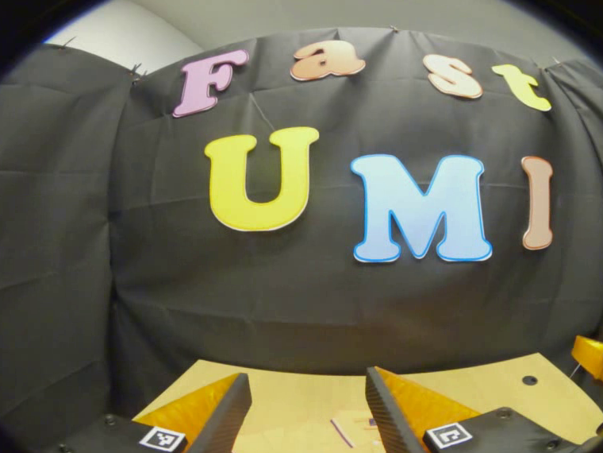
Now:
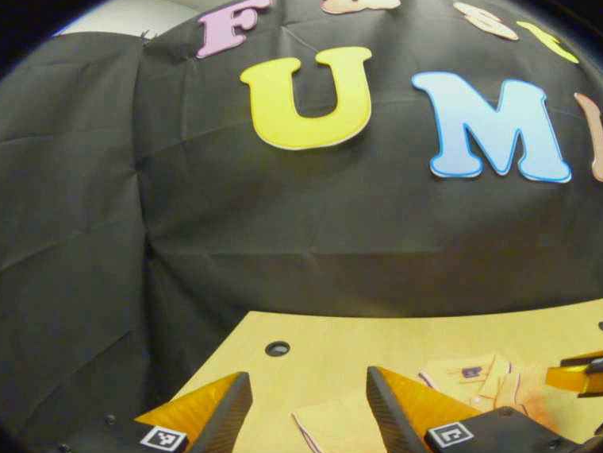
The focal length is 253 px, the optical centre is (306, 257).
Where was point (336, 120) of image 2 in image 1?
[277, 207]
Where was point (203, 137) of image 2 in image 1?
[169, 202]
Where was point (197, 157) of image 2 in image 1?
[162, 221]
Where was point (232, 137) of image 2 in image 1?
[193, 208]
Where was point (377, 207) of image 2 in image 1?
[305, 283]
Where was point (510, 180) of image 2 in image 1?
[427, 262]
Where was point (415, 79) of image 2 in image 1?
[354, 164]
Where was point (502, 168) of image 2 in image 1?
[420, 253]
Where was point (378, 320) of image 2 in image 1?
[304, 376]
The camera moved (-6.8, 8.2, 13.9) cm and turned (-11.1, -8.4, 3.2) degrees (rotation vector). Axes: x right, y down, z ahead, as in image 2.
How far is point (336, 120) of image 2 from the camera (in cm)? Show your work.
In image 1: (277, 207)
Lens distortion: too large to triangulate
Depth by eye: about 58.9 cm
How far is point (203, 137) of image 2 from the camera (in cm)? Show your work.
In image 1: (169, 202)
Lens distortion: too large to triangulate
Depth by eye: about 71.0 cm
